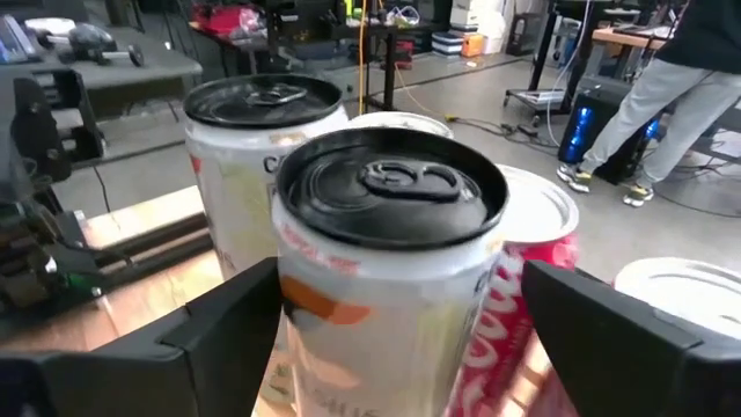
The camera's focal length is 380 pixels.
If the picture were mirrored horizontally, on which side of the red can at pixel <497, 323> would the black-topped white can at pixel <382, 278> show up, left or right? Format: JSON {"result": "right"}
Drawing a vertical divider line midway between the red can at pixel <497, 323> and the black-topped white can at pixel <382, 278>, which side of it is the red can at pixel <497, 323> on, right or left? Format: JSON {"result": "right"}
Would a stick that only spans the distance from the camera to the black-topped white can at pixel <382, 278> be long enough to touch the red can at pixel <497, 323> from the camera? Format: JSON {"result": "no"}
